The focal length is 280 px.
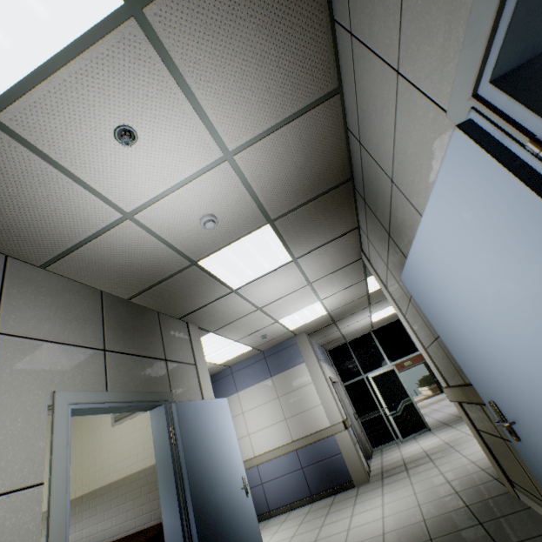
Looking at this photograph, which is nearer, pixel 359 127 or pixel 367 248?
pixel 359 127

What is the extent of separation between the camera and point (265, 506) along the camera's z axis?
5.99m

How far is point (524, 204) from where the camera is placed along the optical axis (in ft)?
2.97

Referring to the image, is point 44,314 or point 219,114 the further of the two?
point 44,314

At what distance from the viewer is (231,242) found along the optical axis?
10.4 ft

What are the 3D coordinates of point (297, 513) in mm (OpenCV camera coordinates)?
(511, 4738, 5426)

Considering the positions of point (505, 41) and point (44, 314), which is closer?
point (505, 41)

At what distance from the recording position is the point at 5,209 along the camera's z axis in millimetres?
1980

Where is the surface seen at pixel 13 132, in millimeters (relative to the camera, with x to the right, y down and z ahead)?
(-1517, -815, 1640)

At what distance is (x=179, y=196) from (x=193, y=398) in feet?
8.83

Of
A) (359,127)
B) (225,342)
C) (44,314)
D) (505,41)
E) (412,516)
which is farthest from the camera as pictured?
(225,342)

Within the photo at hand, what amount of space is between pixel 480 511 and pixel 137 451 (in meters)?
4.23

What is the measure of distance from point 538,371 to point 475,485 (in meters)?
3.58

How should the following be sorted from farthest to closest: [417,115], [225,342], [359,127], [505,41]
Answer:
1. [225,342]
2. [359,127]
3. [417,115]
4. [505,41]

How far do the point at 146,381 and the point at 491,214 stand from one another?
3323mm

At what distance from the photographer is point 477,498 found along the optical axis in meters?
3.21

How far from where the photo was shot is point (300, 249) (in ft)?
12.4

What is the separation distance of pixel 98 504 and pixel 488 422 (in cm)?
498

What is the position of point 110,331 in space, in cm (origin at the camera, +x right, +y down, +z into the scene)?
(-170, 65, 295)

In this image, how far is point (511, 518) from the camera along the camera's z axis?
8.48 feet

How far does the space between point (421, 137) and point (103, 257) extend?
2744mm

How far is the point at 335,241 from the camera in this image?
3.93 metres

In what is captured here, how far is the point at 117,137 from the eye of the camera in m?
1.83
